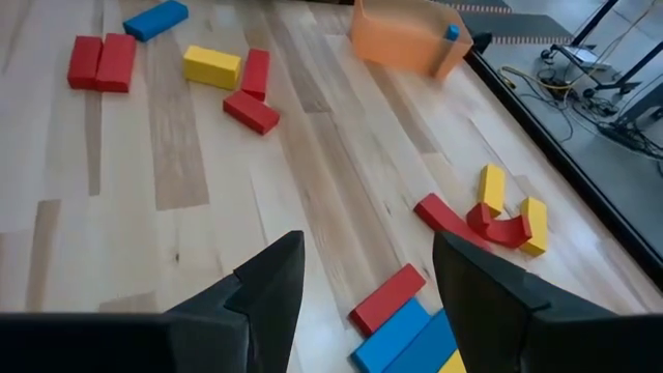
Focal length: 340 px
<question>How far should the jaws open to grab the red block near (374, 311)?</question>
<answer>23 mm</answer>
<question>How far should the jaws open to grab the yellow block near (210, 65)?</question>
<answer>40 mm</answer>
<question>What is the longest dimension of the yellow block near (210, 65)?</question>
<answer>65 mm</answer>
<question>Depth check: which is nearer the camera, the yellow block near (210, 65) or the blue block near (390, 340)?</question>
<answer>the blue block</answer>
